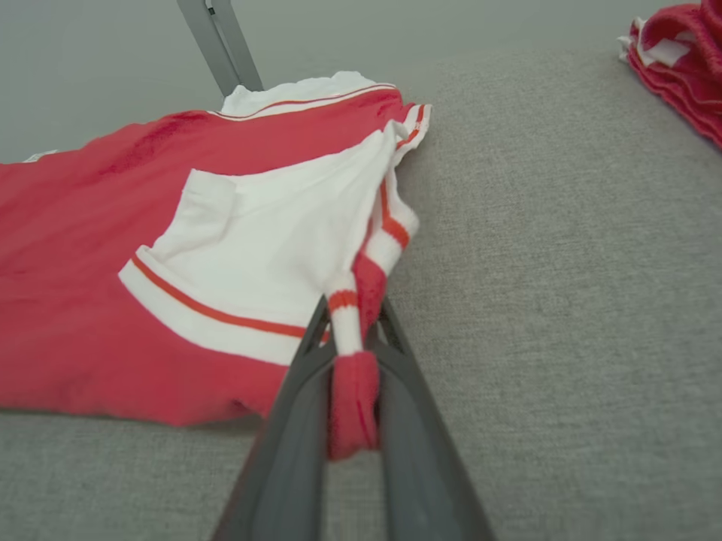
Between the spot at (x=28, y=116) and the spot at (x=720, y=406), the lens is nearest to the spot at (x=720, y=406).
Relative to the camera, the spot at (x=5, y=192) sits at a depth of 262 millimetres.
Measured point to point, the spot at (x=65, y=426) and the spot at (x=28, y=116) are 827 millimetres apart.
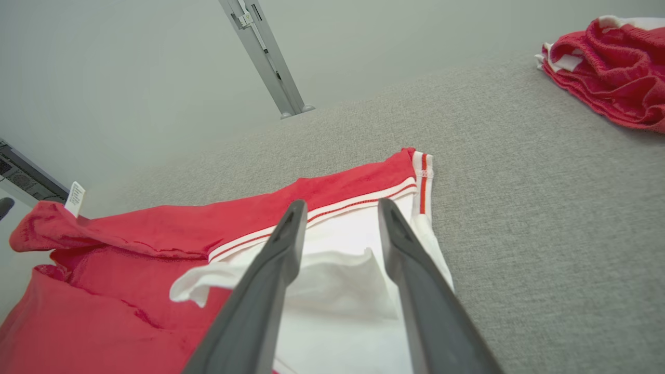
Between the spot at (x=80, y=124) and the spot at (x=556, y=159), the lens is nearest to the spot at (x=556, y=159).
Relative to the camera, the spot at (x=215, y=112) sits at a depth of 752 millimetres.
Measured point to point, the spot at (x=414, y=196) and the spot at (x=80, y=124) are 1079 millimetres apart.
